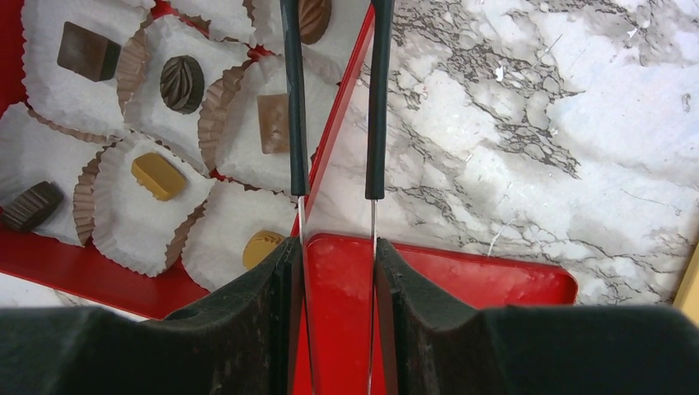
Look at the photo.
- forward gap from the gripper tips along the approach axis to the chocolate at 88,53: 12cm
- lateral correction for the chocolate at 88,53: left 15cm
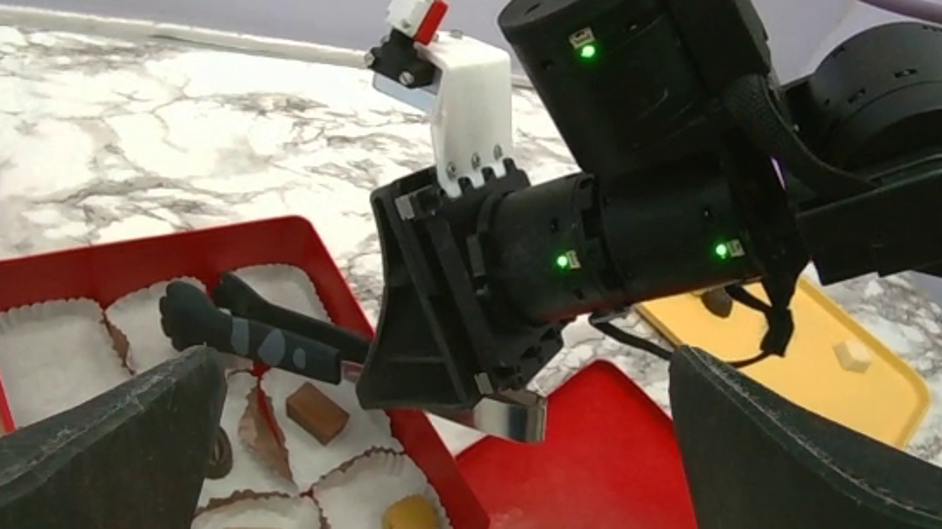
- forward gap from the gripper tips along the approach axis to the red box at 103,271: 21cm
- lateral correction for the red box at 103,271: left 22cm
